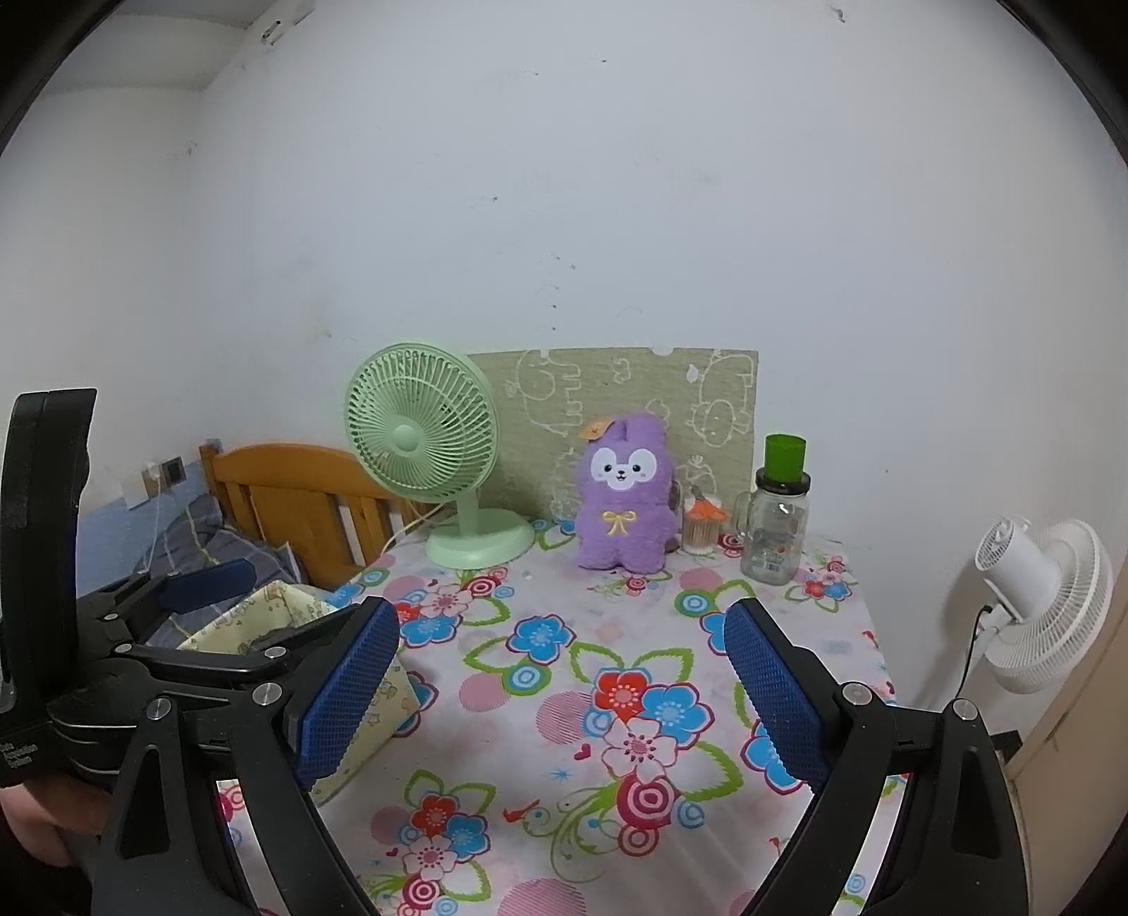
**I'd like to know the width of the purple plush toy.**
0.12 meters.

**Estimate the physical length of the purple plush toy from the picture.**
0.22 meters.

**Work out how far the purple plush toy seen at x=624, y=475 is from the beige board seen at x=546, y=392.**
0.20 meters.

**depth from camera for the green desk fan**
0.49 meters.

